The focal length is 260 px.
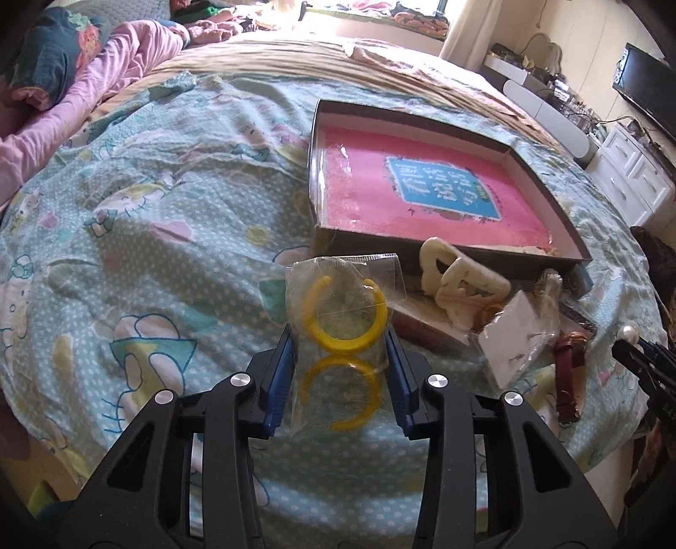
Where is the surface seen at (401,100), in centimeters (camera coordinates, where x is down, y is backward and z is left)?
(-33.5, -42.7, -12.7)

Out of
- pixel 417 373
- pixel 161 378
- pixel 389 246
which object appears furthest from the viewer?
pixel 389 246

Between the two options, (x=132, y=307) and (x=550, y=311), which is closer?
(x=132, y=307)

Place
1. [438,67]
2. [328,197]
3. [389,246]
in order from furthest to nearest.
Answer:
1. [438,67]
2. [328,197]
3. [389,246]

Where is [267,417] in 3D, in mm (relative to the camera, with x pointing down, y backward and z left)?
(44, -67, 21)

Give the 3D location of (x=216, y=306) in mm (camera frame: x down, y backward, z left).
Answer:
(21, -135, 68)

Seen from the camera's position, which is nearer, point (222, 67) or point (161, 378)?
point (161, 378)

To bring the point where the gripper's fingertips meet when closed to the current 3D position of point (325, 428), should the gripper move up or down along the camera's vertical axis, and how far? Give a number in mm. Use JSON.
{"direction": "down", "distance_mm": 42}

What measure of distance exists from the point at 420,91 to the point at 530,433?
0.675m

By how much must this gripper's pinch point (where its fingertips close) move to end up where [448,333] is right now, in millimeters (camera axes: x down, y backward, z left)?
(1, -3, -62)

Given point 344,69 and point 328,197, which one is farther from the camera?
point 344,69

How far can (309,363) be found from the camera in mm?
111

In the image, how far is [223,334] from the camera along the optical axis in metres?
0.128

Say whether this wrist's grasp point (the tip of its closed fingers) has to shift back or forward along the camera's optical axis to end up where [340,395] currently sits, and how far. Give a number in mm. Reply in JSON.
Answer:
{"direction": "back", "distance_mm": 19}

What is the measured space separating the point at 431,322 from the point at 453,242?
3.96 inches

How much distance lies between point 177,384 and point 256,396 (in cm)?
6.7

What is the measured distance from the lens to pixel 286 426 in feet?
0.351

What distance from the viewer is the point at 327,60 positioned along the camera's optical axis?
588mm

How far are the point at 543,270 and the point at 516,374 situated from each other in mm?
113

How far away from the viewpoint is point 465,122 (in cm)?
42.2

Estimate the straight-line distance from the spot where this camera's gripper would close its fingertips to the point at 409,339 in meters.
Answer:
0.041

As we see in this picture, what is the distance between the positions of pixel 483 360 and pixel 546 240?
219 millimetres

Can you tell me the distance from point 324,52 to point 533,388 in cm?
103.0

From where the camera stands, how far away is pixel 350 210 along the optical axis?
207 millimetres

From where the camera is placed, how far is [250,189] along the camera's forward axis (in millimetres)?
206

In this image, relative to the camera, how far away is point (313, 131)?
208 mm

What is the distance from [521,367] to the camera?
12.8 centimetres
